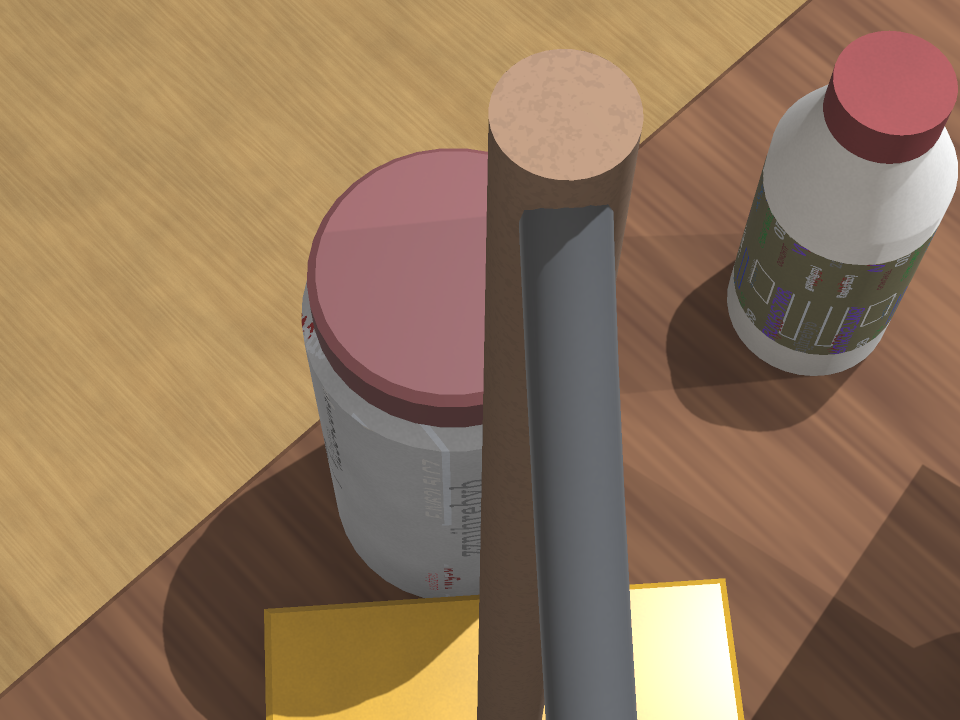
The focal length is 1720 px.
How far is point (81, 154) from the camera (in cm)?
138.7
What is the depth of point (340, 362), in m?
0.363
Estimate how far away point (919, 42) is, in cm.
41.8
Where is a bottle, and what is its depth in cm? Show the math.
Position in the image: (846, 206)
Endpoints: (765, 162), (929, 242)
Apparent size = sqrt((929 - 765)**2 + (242 - 162)**2) = 182 px
Actual size ~ 4.8 cm
Distance from the camera = focal length * actual size / apparent size = 1720 * 4.8 / 182 = 45.4 cm
